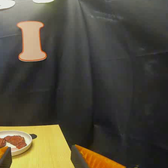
the spot at pixel (30, 106) observed depth: 64 centimetres
distance camera to the spot at pixel (78, 110): 70 centimetres
nearest to cam (the spot at pixel (87, 128)|the spot at pixel (45, 130)): the spot at pixel (45, 130)
straight-line distance the spot at pixel (68, 42) to the spot at pixel (45, 130): 59 centimetres
closer to camera (the spot at pixel (56, 145) vs the spot at pixel (68, 42)): the spot at pixel (56, 145)
